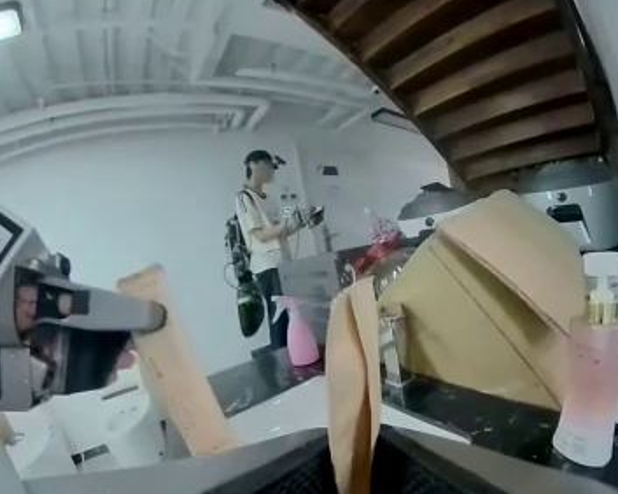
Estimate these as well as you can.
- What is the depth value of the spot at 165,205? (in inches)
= 91.9
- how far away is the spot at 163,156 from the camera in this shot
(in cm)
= 236.3
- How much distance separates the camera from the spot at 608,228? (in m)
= 0.717
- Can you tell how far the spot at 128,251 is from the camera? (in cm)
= 215.4
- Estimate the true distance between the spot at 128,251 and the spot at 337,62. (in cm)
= 242.5
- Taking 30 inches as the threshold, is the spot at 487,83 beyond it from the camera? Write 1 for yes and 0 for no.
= 1
